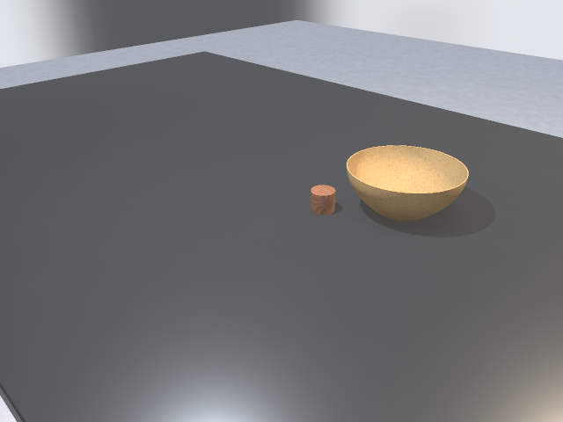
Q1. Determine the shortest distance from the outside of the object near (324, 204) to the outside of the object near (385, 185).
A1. 0.026 m

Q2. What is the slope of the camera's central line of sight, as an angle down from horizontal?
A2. 28 degrees

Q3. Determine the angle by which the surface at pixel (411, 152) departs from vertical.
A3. 12 degrees

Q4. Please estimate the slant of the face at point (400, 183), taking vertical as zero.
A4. 46 degrees

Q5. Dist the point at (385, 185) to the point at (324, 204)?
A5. 0.131 m

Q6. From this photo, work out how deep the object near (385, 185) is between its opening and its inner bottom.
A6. 0.069 m

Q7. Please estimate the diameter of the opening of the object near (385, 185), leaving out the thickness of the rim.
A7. 0.177 m

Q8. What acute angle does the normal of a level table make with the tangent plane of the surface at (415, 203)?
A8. 20 degrees

